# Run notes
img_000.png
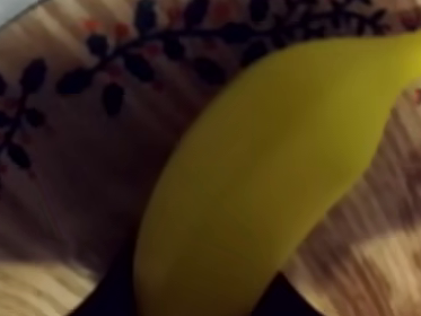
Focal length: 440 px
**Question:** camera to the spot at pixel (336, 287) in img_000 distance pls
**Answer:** approximately 14.5 cm

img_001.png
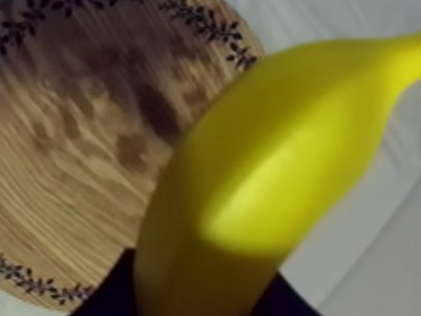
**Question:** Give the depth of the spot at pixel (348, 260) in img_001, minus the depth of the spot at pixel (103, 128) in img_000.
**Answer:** 44.1 cm

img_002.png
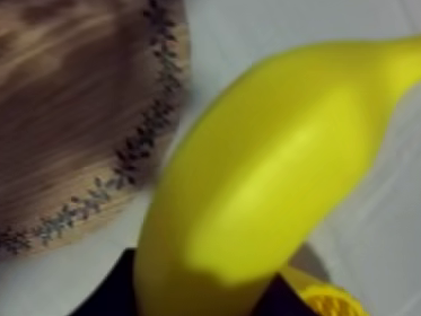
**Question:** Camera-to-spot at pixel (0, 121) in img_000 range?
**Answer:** approximately 9.6 cm

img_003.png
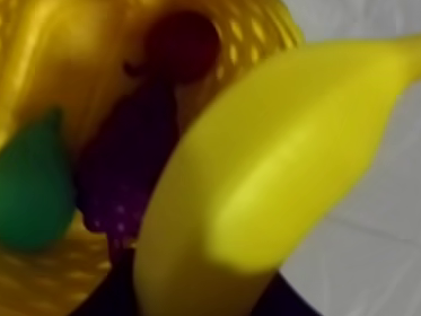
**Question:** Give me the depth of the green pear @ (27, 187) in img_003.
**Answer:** approximately 24.0 cm

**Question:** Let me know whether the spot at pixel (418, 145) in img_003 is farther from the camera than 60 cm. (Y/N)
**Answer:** N

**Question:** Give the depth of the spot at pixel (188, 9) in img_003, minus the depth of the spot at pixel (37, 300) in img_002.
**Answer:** -7.4 cm

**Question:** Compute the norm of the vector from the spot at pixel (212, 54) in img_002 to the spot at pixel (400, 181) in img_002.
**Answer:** approximately 25.0 cm

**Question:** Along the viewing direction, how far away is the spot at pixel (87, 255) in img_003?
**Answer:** approximately 28.4 cm

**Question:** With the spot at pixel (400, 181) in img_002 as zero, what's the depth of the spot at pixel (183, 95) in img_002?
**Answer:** approximately -10.9 cm

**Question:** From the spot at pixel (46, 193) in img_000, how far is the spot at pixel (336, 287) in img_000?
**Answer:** approximately 10.1 cm

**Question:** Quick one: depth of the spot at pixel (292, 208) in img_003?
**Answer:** approximately 8.2 cm

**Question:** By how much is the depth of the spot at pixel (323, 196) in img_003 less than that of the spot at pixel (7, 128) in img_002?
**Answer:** 22.1 cm

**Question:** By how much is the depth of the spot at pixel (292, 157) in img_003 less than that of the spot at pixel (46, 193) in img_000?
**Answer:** 3.2 cm

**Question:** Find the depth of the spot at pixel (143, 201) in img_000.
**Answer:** approximately 11.6 cm

